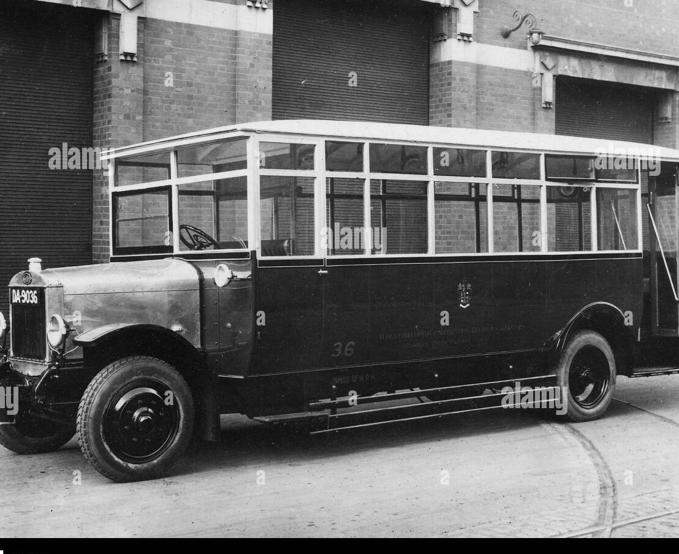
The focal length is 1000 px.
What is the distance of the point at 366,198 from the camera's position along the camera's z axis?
8.91 m

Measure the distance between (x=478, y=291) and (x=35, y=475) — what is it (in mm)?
4402

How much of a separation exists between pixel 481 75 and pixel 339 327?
9.74 m

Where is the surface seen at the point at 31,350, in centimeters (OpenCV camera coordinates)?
(-252, 60, 822)

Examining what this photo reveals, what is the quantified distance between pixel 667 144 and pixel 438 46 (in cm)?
650

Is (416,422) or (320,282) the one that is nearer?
(320,282)

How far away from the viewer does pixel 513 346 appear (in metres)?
10.1

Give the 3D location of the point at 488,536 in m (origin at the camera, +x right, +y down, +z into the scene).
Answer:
(0.92, 1.60, 6.15)

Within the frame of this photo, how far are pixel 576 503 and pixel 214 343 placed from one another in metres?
3.22

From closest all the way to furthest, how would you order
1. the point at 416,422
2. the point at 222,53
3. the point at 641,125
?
the point at 416,422 < the point at 222,53 < the point at 641,125

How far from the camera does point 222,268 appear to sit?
8.30m

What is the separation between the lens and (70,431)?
9.09 meters

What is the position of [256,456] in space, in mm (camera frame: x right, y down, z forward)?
(-735, 1592, 8870)

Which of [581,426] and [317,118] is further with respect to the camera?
[317,118]

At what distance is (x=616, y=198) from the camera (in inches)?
436

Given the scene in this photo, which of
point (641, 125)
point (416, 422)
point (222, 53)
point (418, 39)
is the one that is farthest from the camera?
point (641, 125)

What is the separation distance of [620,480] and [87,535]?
159 inches

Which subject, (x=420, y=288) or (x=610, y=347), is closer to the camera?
(x=420, y=288)

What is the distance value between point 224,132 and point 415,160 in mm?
1900

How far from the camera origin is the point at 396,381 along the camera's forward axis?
927cm

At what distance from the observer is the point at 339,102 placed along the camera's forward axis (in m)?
15.7

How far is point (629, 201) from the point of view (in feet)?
36.6

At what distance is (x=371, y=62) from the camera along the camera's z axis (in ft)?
53.1
